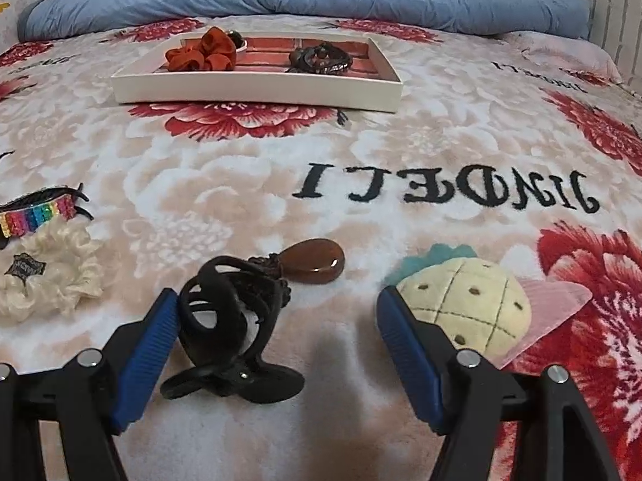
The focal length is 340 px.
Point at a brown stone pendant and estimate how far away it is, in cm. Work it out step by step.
Location: (314, 262)
Endpoints: (298, 242), (298, 282)
Size in the image = 282 − 242 = 40 px
Actual size ≈ 2.1 cm
Distance = focal length × actual size / size in the image = 340 × 2.1 / 40 = 17.9 cm
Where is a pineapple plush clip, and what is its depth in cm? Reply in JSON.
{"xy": [463, 306], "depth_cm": 10.4}
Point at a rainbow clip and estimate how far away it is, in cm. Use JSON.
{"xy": [34, 216], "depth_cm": 18.6}
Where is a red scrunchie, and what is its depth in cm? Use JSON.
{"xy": [204, 54], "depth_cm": 41.7}
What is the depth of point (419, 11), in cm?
76.8
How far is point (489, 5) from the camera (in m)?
0.700
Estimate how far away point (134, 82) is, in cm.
34.6
